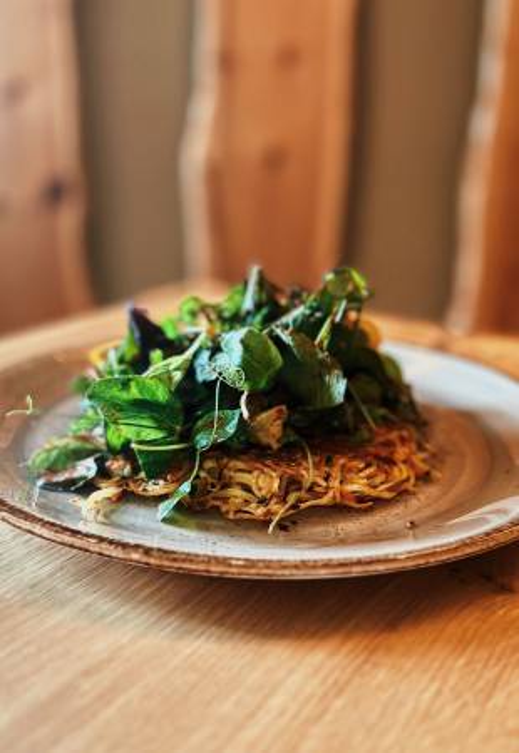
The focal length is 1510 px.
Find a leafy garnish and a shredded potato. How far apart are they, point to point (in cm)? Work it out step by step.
Leafy garnish: pixel (230, 384), depth ~ 64.0 cm
Shredded potato: pixel (298, 476), depth ~ 64.7 cm
Gap across the image ~ 4.9 cm
Depth gap = 64.7 - 64.0 = 0.7 cm
Straight-line distance = sqrt(gap across the image**2 + depth gap**2) = sqrt(4.9**2 + 0.7**2) = 4.9 cm
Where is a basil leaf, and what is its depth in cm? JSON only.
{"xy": [136, 410], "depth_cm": 64.4}
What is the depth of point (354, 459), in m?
0.668
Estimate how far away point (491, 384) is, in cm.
77.4
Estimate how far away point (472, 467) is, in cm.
68.9
